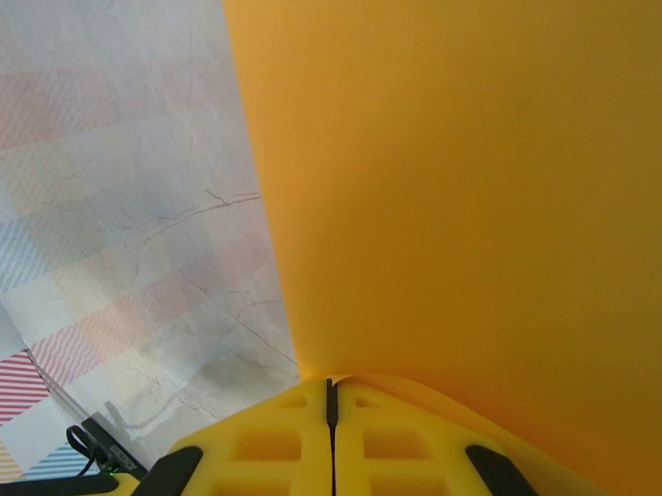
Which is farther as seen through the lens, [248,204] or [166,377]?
[166,377]

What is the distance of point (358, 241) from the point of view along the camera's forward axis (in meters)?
0.076

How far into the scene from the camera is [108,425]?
383mm

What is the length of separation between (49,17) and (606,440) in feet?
0.543

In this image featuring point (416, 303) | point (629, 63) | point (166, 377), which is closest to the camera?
point (629, 63)

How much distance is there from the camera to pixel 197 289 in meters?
0.132

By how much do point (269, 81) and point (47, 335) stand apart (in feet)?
1.347

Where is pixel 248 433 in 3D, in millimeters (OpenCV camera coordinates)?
(-13, 31, 69)

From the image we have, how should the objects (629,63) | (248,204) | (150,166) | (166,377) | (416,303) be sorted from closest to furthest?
(629,63) → (416,303) → (248,204) → (150,166) → (166,377)

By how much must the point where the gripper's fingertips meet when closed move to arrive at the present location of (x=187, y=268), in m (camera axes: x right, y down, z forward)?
(-0.046, -0.029, 0.037)

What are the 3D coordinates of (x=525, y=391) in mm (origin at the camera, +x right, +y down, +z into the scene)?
(33, 23, 66)

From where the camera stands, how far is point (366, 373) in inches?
3.55

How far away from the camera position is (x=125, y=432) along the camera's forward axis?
1.113ft

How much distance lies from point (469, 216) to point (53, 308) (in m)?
0.338

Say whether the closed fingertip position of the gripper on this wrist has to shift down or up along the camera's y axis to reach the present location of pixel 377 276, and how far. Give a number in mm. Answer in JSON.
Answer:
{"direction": "up", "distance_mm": 30}

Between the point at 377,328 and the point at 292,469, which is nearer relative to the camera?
the point at 292,469

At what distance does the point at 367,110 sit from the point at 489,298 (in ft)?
0.116

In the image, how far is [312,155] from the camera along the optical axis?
0.076 metres

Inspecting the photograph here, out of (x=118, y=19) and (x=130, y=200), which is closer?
(x=118, y=19)

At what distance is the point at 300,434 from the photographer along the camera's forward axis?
0.224 feet

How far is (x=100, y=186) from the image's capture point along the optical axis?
5.76 inches

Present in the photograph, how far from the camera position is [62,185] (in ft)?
0.564

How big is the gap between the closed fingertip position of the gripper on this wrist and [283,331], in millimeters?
25

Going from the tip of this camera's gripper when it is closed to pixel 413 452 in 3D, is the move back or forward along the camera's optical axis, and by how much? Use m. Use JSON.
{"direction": "back", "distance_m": 0.024}

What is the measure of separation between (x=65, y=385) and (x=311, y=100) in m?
0.520

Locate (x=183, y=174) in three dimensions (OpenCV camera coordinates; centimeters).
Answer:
(-3.8, -2.0, 10.8)

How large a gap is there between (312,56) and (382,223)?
1.19 inches
